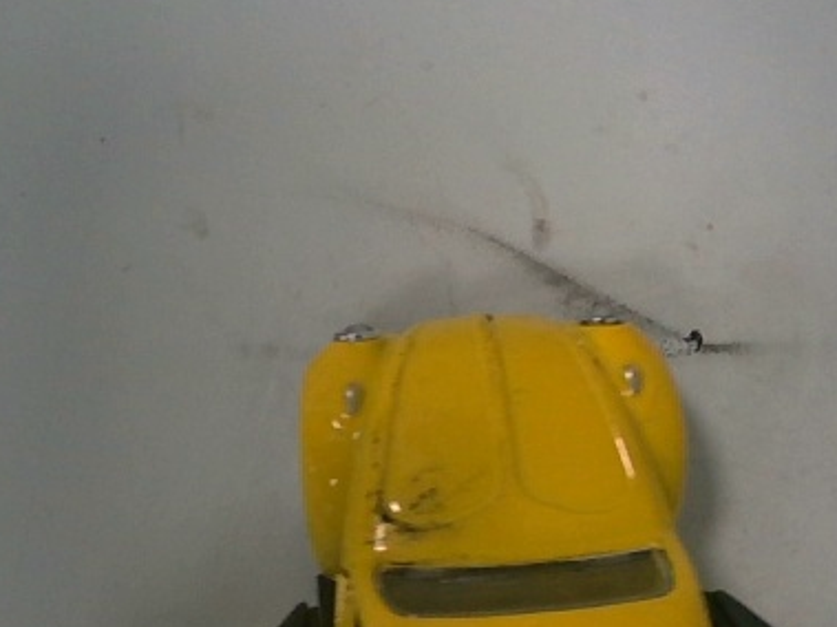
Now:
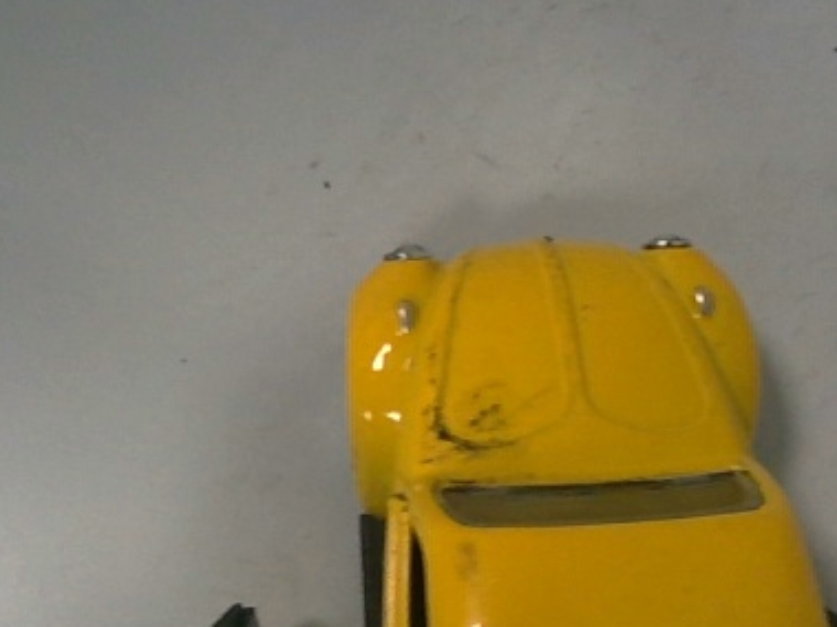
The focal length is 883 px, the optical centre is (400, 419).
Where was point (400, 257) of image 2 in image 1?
moved
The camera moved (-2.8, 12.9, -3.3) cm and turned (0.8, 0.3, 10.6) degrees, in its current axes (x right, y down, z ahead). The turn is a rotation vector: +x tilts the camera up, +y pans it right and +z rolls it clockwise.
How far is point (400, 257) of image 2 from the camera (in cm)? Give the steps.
In image 1: it moved, so can't triangulate
Estimated depth ≈ 10.6 cm
